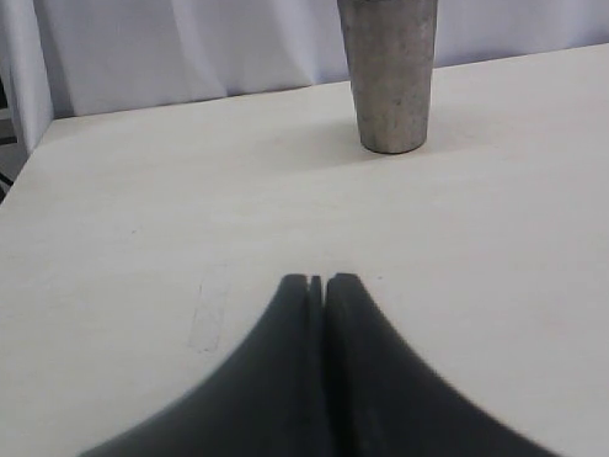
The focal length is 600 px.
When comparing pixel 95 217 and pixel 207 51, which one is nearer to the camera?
pixel 95 217

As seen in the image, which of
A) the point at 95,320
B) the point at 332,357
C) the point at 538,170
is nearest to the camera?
the point at 332,357

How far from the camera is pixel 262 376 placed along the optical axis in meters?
0.079

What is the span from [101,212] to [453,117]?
1.092 feet

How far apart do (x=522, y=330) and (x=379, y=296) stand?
0.290ft

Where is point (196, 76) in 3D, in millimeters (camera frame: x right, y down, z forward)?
(-119, -166, 661)

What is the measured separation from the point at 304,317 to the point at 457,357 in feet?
0.880

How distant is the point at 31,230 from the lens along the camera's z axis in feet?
1.670

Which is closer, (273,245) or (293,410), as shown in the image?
(293,410)

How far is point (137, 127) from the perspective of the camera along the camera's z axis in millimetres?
646

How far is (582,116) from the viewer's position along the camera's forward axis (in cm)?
54.6

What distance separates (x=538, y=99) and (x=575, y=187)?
16.0 centimetres

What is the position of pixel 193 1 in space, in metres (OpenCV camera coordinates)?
(-0.113, -0.231, 0.612)

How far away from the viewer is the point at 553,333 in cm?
34.9

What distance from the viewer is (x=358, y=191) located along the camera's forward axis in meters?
0.492

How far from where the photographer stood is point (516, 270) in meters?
0.394

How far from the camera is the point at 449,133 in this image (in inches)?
21.74

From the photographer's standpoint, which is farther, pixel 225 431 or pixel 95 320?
pixel 95 320

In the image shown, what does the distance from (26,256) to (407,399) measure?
1.528ft

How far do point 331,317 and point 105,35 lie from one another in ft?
1.995

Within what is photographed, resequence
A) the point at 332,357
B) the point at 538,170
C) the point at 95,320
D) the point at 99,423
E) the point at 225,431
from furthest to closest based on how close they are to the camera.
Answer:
the point at 538,170 > the point at 95,320 > the point at 99,423 > the point at 332,357 > the point at 225,431

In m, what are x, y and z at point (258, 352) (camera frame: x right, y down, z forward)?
(-0.006, 0.017, 0.085)

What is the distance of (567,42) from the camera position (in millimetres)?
676
